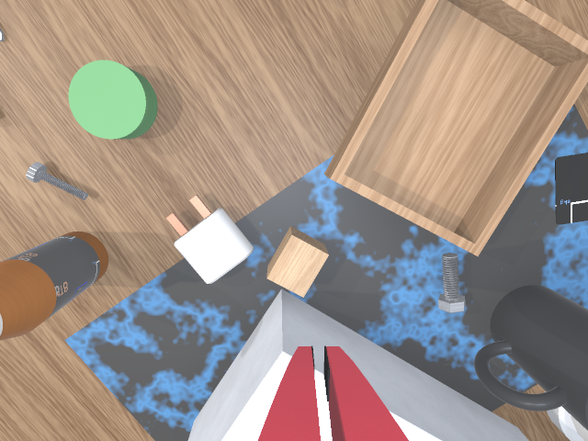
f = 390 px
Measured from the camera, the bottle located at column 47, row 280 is 22.7cm away.
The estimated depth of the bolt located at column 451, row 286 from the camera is 30.3cm.
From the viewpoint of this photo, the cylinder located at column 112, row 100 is 25.6cm away.
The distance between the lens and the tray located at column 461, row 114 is 28.8cm.
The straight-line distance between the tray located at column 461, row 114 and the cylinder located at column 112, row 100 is 24.6cm.
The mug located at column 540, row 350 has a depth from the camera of 26.5cm.
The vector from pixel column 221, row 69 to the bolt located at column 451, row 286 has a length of 23.7cm.
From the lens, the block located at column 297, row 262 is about 27.8cm away.
